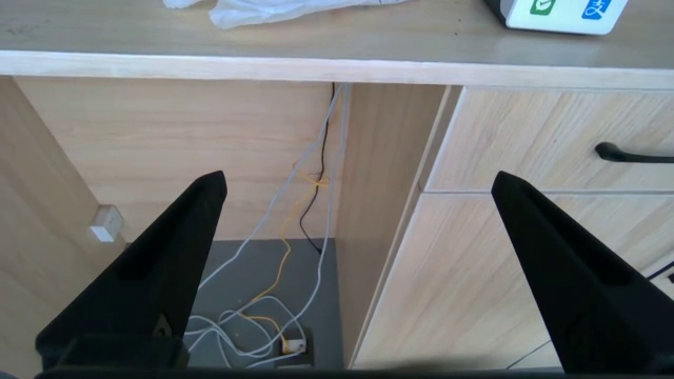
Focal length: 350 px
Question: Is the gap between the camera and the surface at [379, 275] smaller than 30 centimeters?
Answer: Nope

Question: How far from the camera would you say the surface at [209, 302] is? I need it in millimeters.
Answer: 1116 millimeters

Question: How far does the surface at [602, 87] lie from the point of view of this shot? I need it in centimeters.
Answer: 30.3 centimeters

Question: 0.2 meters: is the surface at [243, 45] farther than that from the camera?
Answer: Yep

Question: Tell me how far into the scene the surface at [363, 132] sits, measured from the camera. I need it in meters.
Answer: 0.678 meters

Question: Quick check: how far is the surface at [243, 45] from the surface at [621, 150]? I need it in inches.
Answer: 15.1 inches

